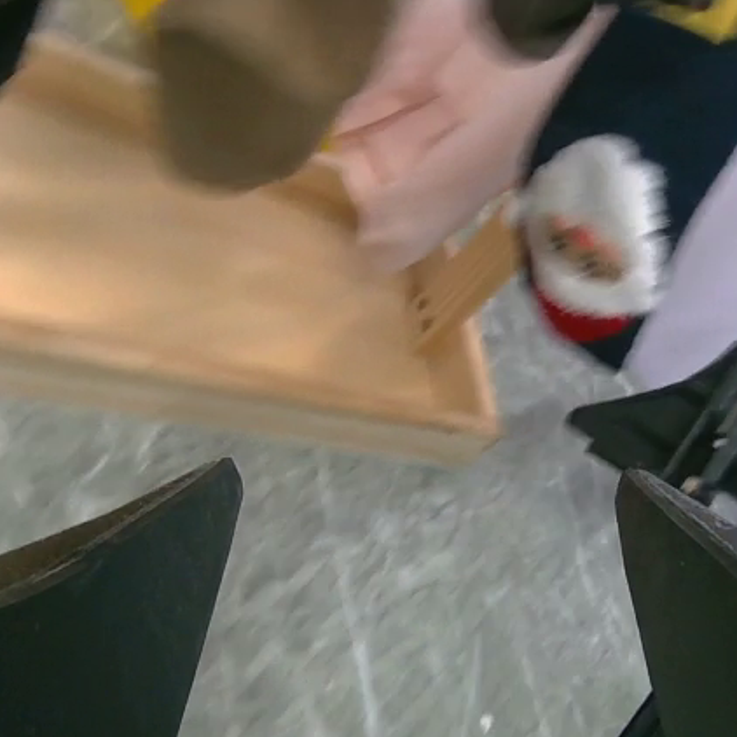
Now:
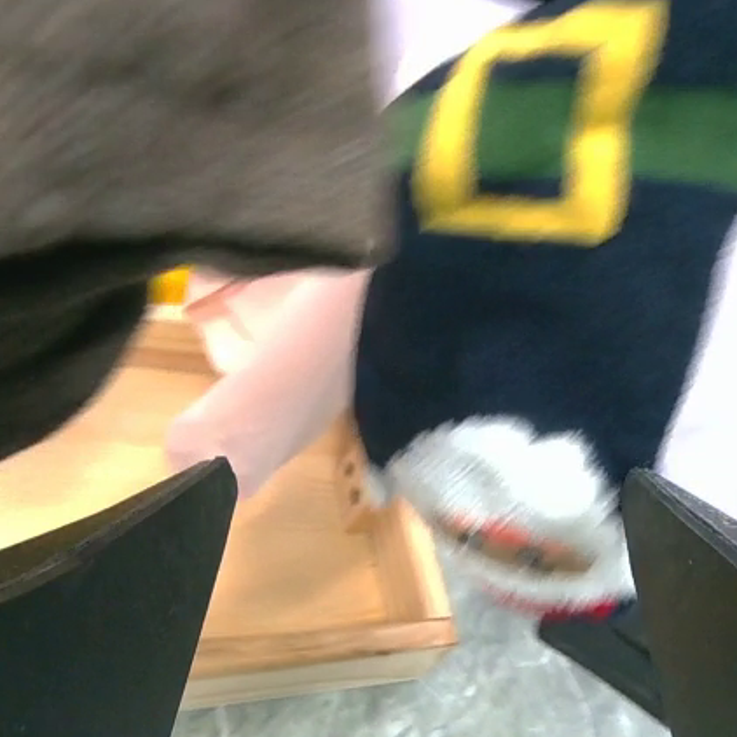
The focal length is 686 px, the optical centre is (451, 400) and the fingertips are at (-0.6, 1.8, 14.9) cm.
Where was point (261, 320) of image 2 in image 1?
[400, 159]
